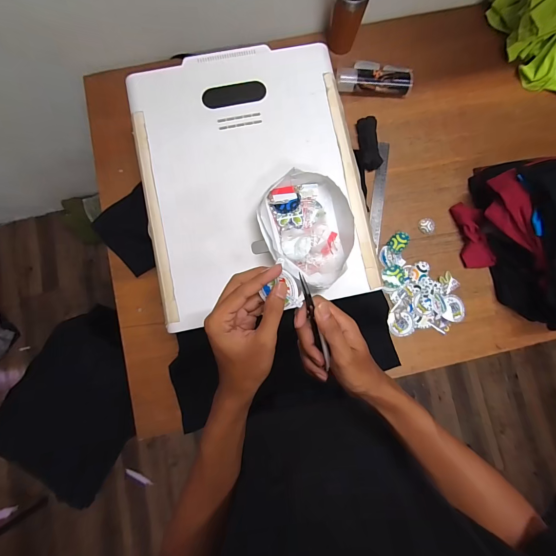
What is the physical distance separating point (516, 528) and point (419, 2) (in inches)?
47.96

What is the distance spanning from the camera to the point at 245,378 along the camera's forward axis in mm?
320

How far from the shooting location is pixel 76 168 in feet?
5.41

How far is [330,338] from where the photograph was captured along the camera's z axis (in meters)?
0.33

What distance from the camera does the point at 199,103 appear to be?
0.59 metres

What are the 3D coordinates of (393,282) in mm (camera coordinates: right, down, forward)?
(273, 11, 716)

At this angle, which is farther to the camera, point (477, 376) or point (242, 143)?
point (477, 376)

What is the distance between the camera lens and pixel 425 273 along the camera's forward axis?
2.341 feet

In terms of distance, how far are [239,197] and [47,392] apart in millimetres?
867

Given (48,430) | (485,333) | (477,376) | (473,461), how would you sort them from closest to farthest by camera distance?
(473,461)
(485,333)
(48,430)
(477,376)

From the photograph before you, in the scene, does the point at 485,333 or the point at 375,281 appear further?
the point at 485,333

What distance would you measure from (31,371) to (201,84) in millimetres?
940

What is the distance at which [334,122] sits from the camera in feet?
1.92

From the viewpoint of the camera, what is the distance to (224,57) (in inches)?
23.78

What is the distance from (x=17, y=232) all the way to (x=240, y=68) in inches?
63.39

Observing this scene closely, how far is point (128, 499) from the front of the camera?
139.7 cm

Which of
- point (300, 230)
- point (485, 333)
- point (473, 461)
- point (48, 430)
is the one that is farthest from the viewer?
point (48, 430)

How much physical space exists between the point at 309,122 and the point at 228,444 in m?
0.55

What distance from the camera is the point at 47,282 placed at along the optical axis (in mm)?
1538

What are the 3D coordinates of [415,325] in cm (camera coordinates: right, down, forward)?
(32.1, 11.0, 71.0)

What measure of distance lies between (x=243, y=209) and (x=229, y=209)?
0.03 meters

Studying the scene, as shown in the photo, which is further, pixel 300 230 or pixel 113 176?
pixel 113 176

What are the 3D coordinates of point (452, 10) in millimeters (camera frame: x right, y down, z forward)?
(476, -731, 814)
